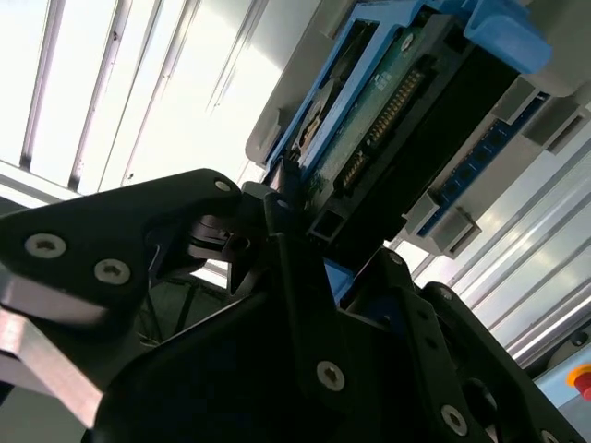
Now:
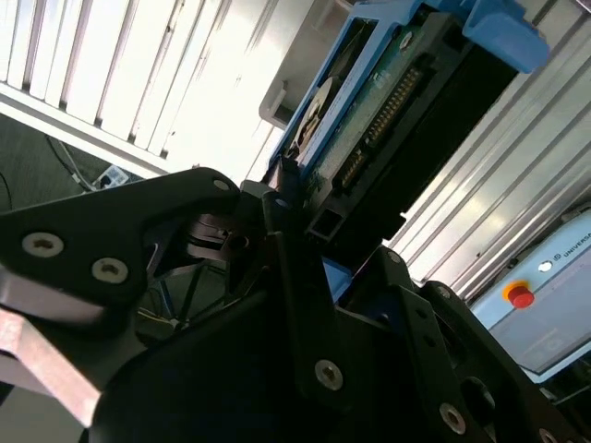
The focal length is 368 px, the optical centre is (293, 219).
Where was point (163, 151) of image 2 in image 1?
hidden
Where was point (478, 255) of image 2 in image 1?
[532, 323]
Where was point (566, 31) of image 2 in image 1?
out of view
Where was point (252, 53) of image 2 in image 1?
[235, 70]
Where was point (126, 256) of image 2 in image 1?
on the gripper
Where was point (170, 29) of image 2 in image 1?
[117, 36]
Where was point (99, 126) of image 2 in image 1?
[27, 169]
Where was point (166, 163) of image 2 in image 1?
hidden
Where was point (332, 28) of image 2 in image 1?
hidden
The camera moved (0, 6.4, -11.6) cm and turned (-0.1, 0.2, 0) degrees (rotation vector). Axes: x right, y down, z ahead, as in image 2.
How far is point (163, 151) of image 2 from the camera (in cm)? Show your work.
In image 1: hidden, so can't triangulate
Estimated depth ≈ 44.3 cm
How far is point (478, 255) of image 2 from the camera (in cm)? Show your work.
In image 1: (532, 323)
Lens distortion: small
With the camera's turn undone = (532, 323) rotated by (0.1, -0.2, 0) degrees = (530, 322)
Shift in y = 322 − 255 = 67 px
Pixels from centre = 322 − 219 = 103 px
Depth = (focal length × move down − pixels from centre × move ahead) / shift = (368 × 6.4 − 103 × (-11.6)) / 67 = (2355.2 − (-1194.8)) / 67 = 3550 / 67 = 53.0 cm
